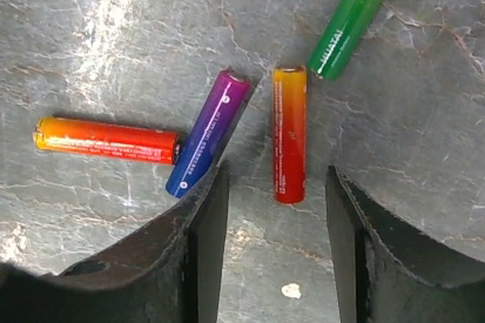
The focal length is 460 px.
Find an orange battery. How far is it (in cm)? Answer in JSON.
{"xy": [66, 135], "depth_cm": 14.0}
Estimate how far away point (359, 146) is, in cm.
15.0
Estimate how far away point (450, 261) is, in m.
0.08
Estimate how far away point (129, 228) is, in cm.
15.9
